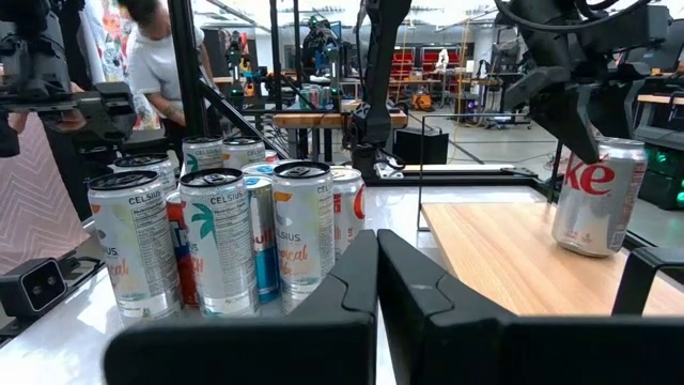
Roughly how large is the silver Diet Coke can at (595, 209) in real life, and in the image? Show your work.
Actual size ≈ 12.9 cm
Edge pixels: (584, 255), (613, 138)
Size in pixels = sqrt((613 - 584)^2 + (255 - 138)^2) = 121 px
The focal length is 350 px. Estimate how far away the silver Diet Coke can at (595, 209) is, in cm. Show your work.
Depth = focal length * actual size / size in pixels = 350 * 12.9 / 121 = 37.3 cm
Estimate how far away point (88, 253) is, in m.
0.495
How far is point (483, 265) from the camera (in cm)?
36.2
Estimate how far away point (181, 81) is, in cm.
70.7
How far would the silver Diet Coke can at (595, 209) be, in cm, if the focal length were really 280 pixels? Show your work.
Depth = focal length * actual size / size in pixels = 280 * 12.9 / 121 = 29.9 cm
